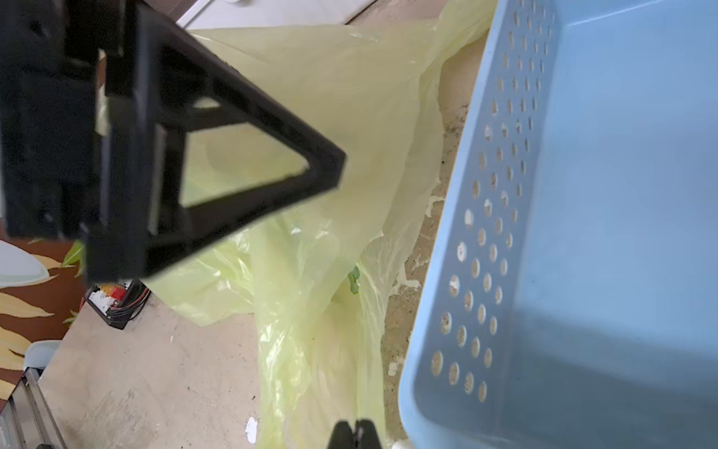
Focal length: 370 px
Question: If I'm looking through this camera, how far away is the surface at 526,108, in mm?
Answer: Looks like 221 millimeters.

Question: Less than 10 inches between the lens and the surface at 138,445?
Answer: No.

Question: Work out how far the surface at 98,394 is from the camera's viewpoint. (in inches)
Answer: The depth is 16.0 inches.

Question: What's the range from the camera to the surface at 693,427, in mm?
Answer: Estimated at 144 millimeters.

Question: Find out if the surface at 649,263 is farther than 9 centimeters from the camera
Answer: Yes.

